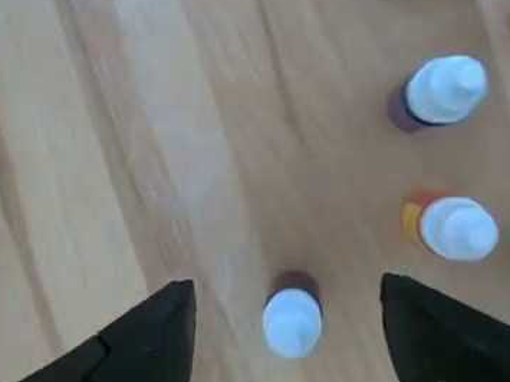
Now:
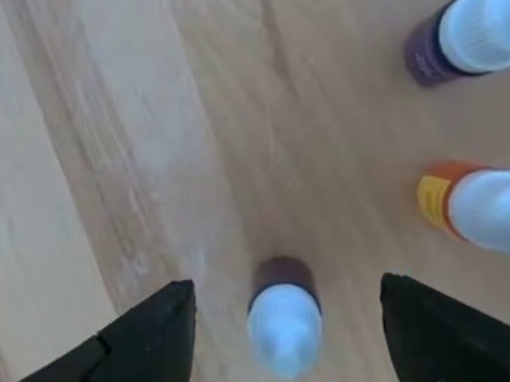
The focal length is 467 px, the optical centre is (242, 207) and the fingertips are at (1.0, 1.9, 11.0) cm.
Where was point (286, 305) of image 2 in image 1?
[293, 307]
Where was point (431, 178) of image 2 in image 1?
[410, 204]
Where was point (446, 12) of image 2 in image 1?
[410, 80]
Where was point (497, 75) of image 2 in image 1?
[455, 125]
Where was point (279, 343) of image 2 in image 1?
[288, 341]
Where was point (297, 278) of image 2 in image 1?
[302, 284]
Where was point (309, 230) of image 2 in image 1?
[314, 247]
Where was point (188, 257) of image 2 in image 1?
[217, 271]
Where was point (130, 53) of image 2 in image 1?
[173, 111]
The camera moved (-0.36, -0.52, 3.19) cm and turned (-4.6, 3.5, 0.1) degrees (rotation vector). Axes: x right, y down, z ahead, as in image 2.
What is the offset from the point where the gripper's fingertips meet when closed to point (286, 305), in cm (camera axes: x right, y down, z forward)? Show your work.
In image 1: (293, 307)
Lens distortion: small
Without the rotation = (293, 307) rotated by (4.6, -3.5, -0.1) degrees = (264, 268)
Parallax in y = 268 − 305 = -37 px
Pixels from centre = 268 − 207 = 61 px
Depth = (focal length × move down − pixels from centre × move ahead) ÷ parallax = (467 × (-0.52) − 61 × 3.19) ÷ (-37) = (-242.84 − 194.59) ÷ (-37) = -437.43 ÷ (-37) = 11.8 cm
Right of the camera = (x − centre x) × depth ÷ focal length = (286 − 242) × 11.8 ÷ 467 = 1.1 cm
Down from the camera = (y − centre y) × depth ÷ focal length = (305 − 207) × 11.8 ÷ 467 = 2.5 cm
From the fingertips = (right, down, depth) − fingertips = (1.1, 2.5, 11.8) − (1.0, 1.9, 11.0) = (0.1, 0.6, 0.8) cm
Between the fingers? maybe
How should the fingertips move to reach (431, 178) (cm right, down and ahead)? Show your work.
In image 1: (410, 204)
Lens distortion: small
Without the rotation = (410, 204) rotated by (4.6, -3.5, -0.1) degrees = (379, 167)
Parallax in x = 379 − 431 = -52 px
Pixels from centre = 379 − 242 = 137 px
Depth = (focal length × move right − pixels from centre × move ahead) ÷ parallax = (467 × (-0.36) − 137 × 3.19) ÷ (-52) = (-168.12 − 437.03) ÷ (-52) = -605.15 ÷ (-52) = 11.6 cm
Right of the camera = (x − centre x) × depth ÷ focal length = (431 − 242) × 11.6 ÷ 467 = 4.7 cm
Down from the camera = (y − centre y) × depth ÷ focal length = (178 − 207) × 11.6 ÷ 467 = -0.7 cm
From the fingertips = (right, down, depth) − fingertips = (4.7, -0.7, 11.6) − (1.0, 1.9, 11.0) = (3.7, -2.6, 0.6) cm
Between the fingers? no
